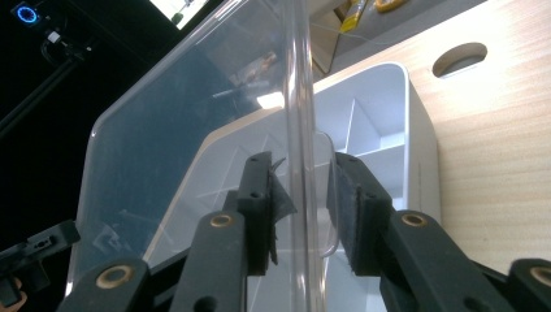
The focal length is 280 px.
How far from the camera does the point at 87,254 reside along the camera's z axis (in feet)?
0.931

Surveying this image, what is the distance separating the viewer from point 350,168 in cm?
8.9

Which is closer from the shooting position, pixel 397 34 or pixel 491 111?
pixel 491 111

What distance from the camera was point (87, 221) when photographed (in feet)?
0.961

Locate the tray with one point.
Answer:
(422, 161)

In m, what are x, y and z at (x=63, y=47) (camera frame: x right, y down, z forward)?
(-1.145, -0.585, 1.513)

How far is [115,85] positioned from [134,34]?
1.056ft

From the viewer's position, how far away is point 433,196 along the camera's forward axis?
20.8cm

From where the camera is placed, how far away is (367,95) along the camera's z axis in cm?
27.3

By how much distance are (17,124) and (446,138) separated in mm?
1923

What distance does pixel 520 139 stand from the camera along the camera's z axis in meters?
0.213

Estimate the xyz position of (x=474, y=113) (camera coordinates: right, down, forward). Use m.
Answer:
(0.178, -0.037, 0.249)

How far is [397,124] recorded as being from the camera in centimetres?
28.6

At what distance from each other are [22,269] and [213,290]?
34.1 cm

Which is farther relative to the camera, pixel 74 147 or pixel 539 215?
pixel 74 147

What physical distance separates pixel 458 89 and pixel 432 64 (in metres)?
0.056

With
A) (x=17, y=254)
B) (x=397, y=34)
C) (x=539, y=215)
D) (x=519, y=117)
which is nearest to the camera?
(x=539, y=215)

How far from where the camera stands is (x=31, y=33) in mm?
1459
